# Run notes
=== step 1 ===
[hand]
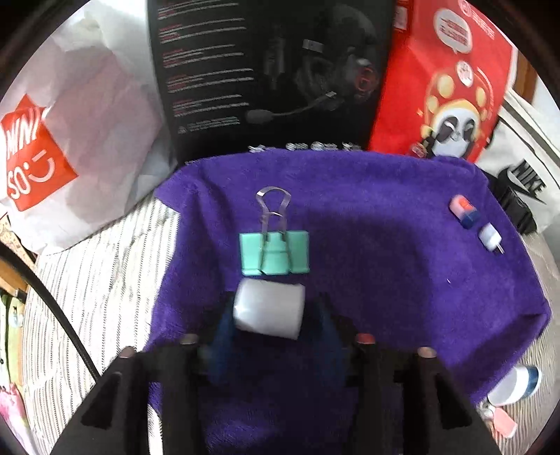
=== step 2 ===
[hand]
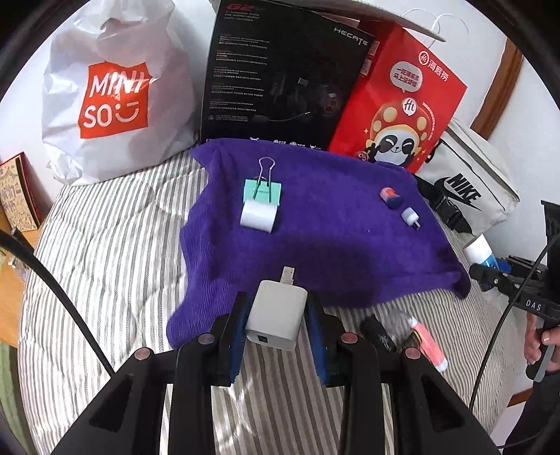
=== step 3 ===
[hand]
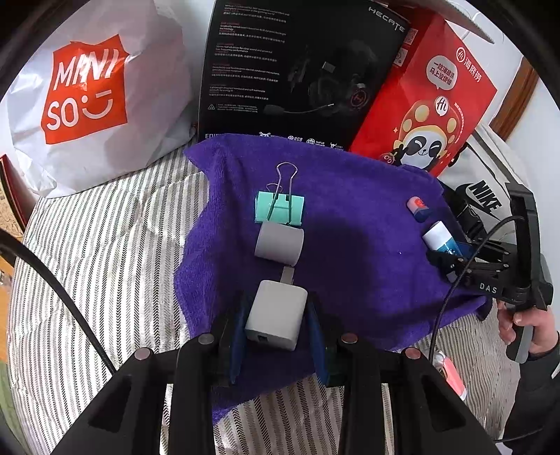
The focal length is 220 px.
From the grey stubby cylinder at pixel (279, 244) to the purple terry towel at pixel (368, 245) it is 0.106 meters.
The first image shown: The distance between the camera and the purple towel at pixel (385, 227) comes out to 0.162 meters.
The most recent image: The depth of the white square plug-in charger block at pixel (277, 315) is 0.099 meters.
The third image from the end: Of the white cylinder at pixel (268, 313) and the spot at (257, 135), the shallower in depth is the white cylinder at pixel (268, 313).
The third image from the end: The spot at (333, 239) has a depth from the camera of 0.155 meters.
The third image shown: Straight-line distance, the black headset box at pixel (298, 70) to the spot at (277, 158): 0.104 meters.
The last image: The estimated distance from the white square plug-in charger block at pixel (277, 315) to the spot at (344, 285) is 0.095 meters.
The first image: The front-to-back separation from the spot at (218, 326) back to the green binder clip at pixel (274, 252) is 0.047 meters.
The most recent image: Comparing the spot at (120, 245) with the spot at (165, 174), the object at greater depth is the spot at (165, 174).
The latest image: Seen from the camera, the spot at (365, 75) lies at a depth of 0.180 meters.
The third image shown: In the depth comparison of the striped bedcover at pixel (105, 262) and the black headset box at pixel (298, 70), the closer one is the striped bedcover.
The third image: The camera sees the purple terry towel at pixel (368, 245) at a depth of 0.205 meters.
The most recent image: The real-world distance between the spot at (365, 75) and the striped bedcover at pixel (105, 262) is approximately 0.329 meters.
